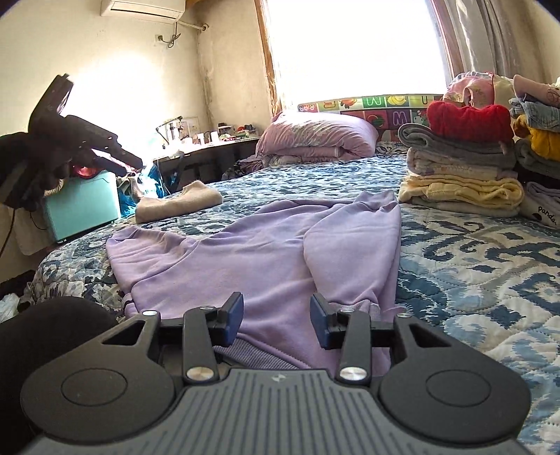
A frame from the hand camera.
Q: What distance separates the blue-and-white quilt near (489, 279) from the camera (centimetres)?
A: About 20.7 centimetres from the camera.
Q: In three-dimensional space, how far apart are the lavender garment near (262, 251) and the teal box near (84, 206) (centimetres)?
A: My estimate is 122.4 centimetres.
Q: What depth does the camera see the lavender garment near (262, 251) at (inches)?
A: It's about 13.4 inches away.
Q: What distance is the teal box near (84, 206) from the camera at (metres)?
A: Roughly 1.067 metres.
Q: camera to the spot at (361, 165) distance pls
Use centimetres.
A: The camera is 112.0 centimetres from the spot at (361, 165).
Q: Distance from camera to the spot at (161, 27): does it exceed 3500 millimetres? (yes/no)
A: no
